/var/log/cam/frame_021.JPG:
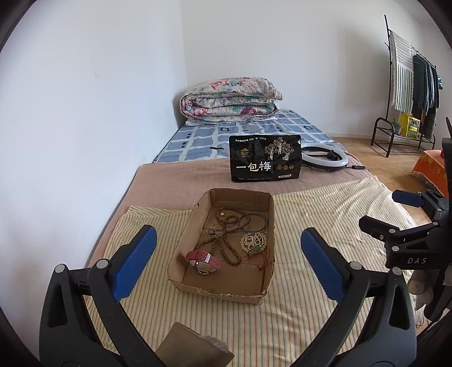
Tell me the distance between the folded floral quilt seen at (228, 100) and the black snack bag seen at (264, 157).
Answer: 792 millimeters
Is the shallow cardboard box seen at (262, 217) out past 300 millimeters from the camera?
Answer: yes
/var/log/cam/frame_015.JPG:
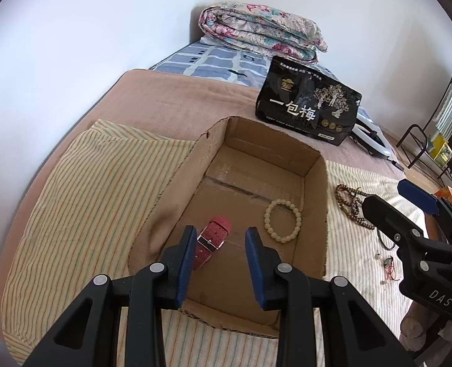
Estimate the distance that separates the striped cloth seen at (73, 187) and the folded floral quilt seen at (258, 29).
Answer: 1103 millimeters
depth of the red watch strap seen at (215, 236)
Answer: 159 millimeters
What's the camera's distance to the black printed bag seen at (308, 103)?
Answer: 362 millimeters
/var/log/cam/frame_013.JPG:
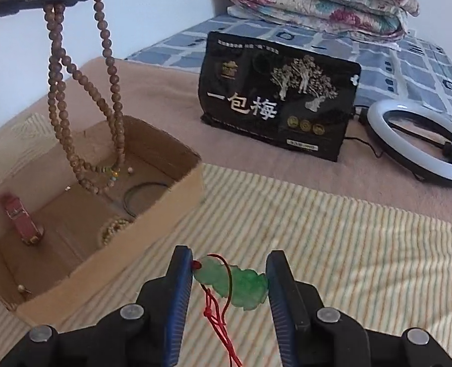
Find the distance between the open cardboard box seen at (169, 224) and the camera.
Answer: 329 millimeters
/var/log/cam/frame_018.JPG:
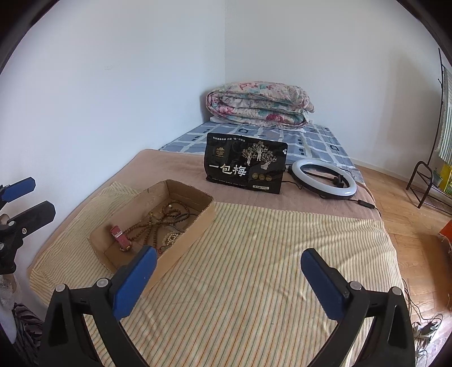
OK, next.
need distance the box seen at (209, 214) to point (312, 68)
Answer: 1597 millimeters
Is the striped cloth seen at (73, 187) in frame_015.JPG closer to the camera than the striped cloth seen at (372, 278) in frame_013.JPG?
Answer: yes
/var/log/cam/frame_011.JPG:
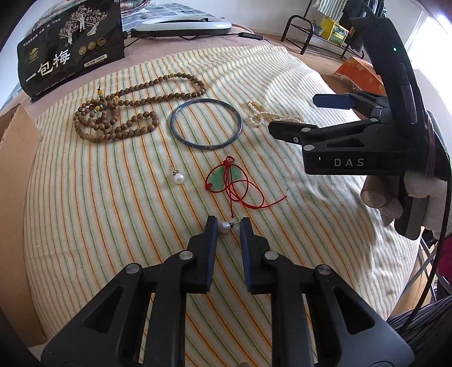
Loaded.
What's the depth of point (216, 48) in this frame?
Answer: 256 millimeters
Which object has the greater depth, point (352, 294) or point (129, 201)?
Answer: point (129, 201)
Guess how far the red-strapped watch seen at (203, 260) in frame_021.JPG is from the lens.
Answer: 272 millimeters
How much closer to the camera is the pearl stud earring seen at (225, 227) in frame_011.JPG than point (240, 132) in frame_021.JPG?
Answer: 896 millimeters
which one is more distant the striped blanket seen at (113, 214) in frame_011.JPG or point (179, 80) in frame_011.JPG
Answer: point (179, 80) in frame_011.JPG
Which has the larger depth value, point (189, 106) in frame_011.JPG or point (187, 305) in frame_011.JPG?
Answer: point (189, 106) in frame_011.JPG
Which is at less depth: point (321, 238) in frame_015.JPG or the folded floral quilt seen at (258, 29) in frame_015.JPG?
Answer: point (321, 238) in frame_015.JPG
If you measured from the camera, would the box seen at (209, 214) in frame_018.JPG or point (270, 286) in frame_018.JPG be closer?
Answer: point (270, 286) in frame_018.JPG
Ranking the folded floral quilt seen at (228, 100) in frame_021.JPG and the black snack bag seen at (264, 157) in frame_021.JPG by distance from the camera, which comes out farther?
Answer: the folded floral quilt
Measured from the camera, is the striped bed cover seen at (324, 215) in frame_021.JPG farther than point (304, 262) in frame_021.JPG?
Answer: yes
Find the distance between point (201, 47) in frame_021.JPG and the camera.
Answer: 1295 millimeters
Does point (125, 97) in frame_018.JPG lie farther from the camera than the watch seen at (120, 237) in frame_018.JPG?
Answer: yes
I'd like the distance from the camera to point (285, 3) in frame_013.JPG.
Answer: 972 millimeters
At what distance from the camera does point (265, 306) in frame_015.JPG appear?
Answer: 64 millimeters
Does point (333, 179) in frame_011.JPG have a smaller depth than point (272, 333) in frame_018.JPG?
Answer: yes
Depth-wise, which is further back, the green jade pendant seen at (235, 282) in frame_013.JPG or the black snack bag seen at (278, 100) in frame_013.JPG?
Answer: the black snack bag
